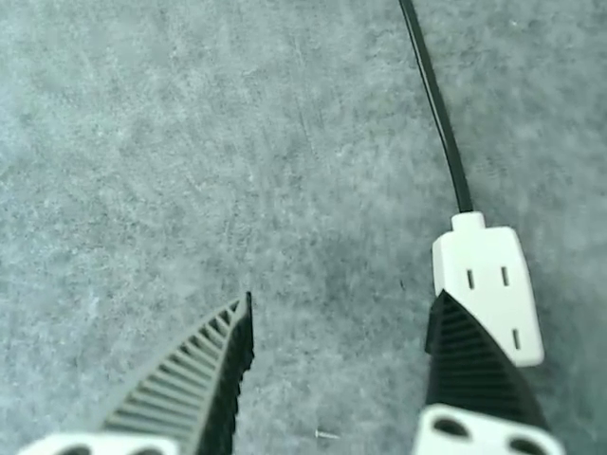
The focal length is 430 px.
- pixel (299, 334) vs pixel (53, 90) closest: pixel (299, 334)
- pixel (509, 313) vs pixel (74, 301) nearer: pixel (509, 313)
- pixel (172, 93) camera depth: 199 millimeters
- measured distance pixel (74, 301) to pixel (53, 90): 102 millimeters
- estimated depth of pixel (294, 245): 181 millimeters
